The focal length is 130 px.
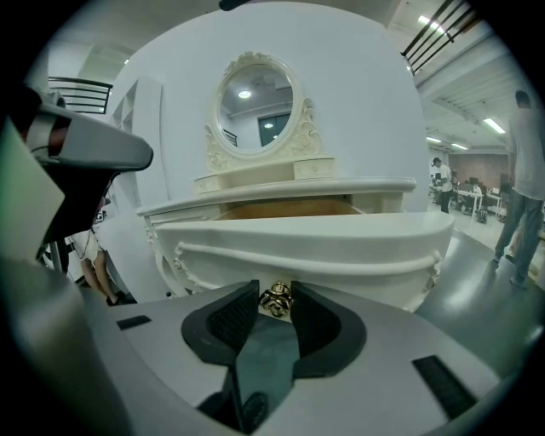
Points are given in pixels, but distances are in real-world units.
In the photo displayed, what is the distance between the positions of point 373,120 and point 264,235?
777mm

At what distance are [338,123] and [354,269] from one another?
2.231 ft

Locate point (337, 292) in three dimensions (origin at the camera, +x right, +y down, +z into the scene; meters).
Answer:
(0.044, 0.051, 0.077)

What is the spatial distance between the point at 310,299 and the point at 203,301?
0.067 m

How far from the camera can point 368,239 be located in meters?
0.074

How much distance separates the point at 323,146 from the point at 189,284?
2.205ft

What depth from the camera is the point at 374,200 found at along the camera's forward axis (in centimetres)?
22.5

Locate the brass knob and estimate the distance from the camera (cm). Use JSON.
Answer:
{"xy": [275, 301], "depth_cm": 9.5}

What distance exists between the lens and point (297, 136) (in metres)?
0.535

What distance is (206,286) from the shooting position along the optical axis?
0.433ft

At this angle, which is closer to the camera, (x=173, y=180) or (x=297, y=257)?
(x=297, y=257)

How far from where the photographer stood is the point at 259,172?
0.587 m

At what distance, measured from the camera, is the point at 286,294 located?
97 millimetres

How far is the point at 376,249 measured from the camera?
73 mm

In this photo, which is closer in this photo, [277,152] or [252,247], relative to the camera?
[252,247]

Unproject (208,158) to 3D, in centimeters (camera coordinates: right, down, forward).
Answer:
(-37.6, -34.6, 65.1)

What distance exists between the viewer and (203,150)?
0.673 meters

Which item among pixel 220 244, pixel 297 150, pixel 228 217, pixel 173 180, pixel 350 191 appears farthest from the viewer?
pixel 173 180
